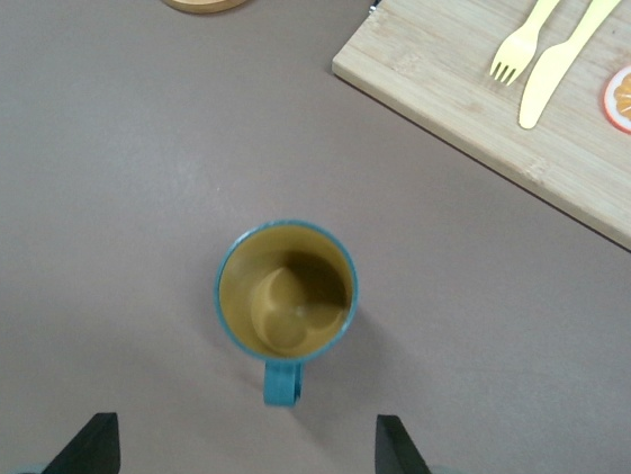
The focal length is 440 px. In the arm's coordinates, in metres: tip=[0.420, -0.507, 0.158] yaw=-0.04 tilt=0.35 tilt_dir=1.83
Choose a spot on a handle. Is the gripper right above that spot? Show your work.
Handle: pixel (285, 374)
Where the gripper would land: (286, 412)
Error right in the picture ≈ 0.007 m
Error up in the picture ≈ 0.026 m
Picture right, in the arm's axes = (cos(yaw), sin(yaw)) = (cos(-0.04), sin(-0.04)) = (0.999, -0.040)
Picture up, in the arm's axes = (-sin(yaw), cos(yaw)) = (0.040, 0.999)
Move = error right × picture right + error up × picture up = 0.007 × (0.999, -0.040) + 0.026 × (0.040, 0.999) = (0.008, 0.026) m
Target = tip + move = (0.420, -0.507) + (0.008, 0.026) = (0.428, -0.481) m
Distance to move = √(0.008² + 0.026²) = 0.027 m
Lined up (within 0.02 m)? 0.027 ≥ 0.02, so no
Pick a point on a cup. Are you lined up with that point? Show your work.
Cup: pixel (287, 284)
Where the gripper would land: (286, 412)
Error right in the picture ≈ 0.003 m
Error up in the picture ≈ 0.097 m
Picture right, in the arm's axes = (cos(yaw), sin(yaw)) = (cos(-0.04), sin(-0.04)) = (0.999, -0.040)
Picture up, in the arm's axes = (-sin(yaw), cos(yaw)) = (0.040, 0.999)
Move = error right × picture right + error up × picture up = 0.003 × (0.999, -0.040) + 0.097 × (0.040, 0.999) = (0.007, 0.097) m
Target = tip + move = (0.420, -0.507) + (0.007, 0.097) = (0.427, -0.410) m
Distance to move = √(0.007² + 0.097²) = 0.097 m
Lined up (within 0.02 m)? 0.097 ≥ 0.02, so no
